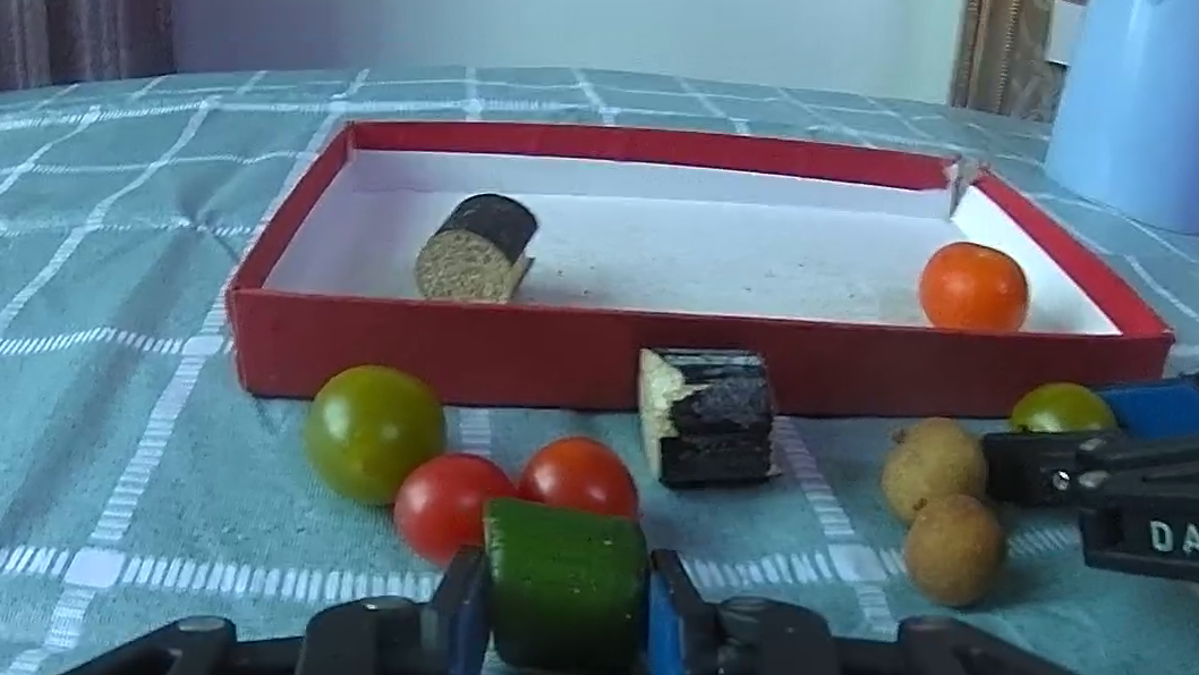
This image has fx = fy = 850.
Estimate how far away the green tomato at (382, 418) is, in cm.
20.2
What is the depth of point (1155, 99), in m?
0.471
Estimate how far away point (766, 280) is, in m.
0.329
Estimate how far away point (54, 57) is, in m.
1.020
